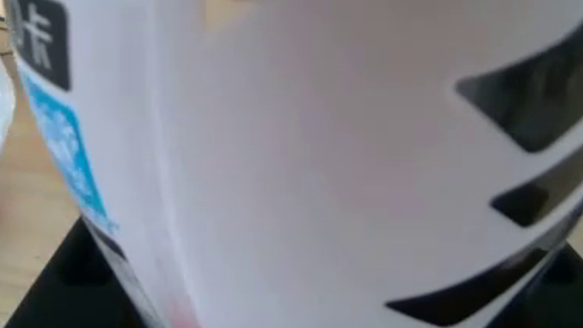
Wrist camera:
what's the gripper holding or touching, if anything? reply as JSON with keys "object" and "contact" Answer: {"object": "white package with black and blue printing", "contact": "appears to be between the gripper fingers, but the grip itself is hidden"}
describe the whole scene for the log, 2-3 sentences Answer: A white item with black shapes and a blue patch printed on it fills most of the view, very close to the camera and blurry. Black gripper parts show at the lower left and lower right. Behind it is a light wood-coloured surface, with a bit of something whitish at the left edge.
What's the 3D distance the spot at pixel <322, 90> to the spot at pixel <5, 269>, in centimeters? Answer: 34.2
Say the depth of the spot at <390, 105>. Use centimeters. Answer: 4.9
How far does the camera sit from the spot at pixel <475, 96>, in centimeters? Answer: 5.0
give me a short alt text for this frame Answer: Close-up of a white printed package
